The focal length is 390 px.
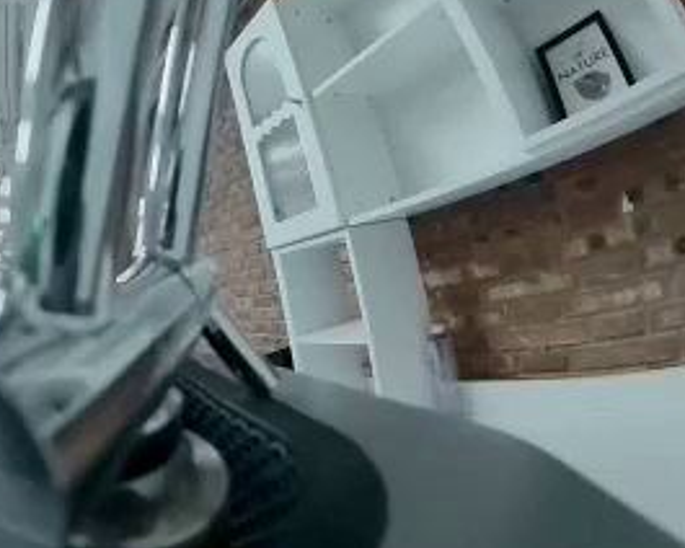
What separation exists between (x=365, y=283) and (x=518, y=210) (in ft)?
1.27

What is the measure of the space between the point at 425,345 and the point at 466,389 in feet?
0.48

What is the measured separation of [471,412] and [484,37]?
2.682 feet

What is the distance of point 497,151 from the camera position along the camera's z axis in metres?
0.88

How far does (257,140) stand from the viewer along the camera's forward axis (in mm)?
1055

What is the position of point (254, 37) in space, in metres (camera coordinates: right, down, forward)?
(-0.208, -0.666, 0.971)

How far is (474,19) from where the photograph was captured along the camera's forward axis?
60.9cm

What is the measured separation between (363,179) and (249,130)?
375mm

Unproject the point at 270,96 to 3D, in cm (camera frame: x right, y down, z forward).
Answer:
(-17.2, -47.4, 98.7)

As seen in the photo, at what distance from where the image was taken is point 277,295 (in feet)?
5.47

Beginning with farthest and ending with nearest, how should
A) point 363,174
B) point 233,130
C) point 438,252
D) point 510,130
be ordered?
1. point 233,130
2. point 438,252
3. point 363,174
4. point 510,130

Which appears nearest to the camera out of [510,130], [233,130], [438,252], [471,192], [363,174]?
[510,130]

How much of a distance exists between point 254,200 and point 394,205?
99.7 cm

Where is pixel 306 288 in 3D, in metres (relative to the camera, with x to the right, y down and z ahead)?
(-0.099, 0.041, 1.146)

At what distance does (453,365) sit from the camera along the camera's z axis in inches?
39.96

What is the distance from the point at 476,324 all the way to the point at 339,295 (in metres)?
0.38

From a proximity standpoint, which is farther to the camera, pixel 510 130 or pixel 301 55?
pixel 301 55

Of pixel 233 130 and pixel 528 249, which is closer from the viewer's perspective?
pixel 528 249

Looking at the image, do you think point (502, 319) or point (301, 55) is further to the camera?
point (502, 319)

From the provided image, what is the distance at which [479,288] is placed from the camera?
1057mm

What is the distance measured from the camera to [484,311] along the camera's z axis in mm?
1056

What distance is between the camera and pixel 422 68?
2.982 feet

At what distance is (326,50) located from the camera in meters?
0.98
